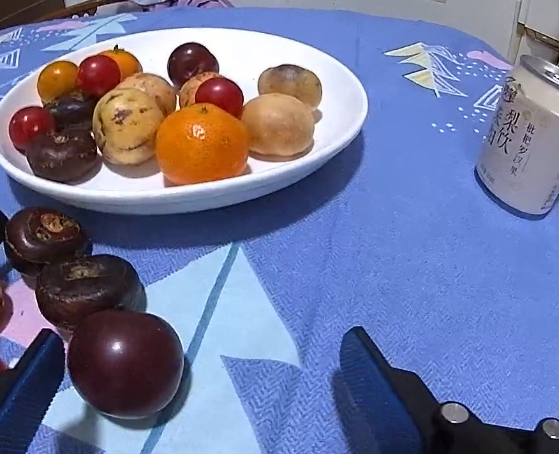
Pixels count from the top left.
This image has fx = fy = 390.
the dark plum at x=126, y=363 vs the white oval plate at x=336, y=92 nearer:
the dark plum
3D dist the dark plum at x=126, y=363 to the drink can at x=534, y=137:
0.236 m
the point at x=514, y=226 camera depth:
0.220 m
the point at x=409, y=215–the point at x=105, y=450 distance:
0.190 m
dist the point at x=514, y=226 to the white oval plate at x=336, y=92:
0.153 m
